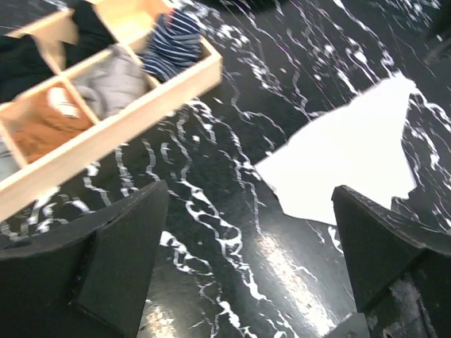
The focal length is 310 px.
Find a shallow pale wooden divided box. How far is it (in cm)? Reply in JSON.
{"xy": [129, 6], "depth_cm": 40.9}
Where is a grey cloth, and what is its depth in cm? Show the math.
Pixel: (115, 82)
Opposite edges: (86, 103), (136, 63)
Apparent size = √((136 − 86)² + (103 − 63)²) = 64 px
True size ≈ 6.8 cm
Depth = focal length × true size ÷ apparent size = 310 × 6.8 ÷ 64 = 32.9 cm
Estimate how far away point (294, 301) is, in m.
0.322
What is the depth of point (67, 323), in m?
0.071
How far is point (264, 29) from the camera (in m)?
0.451
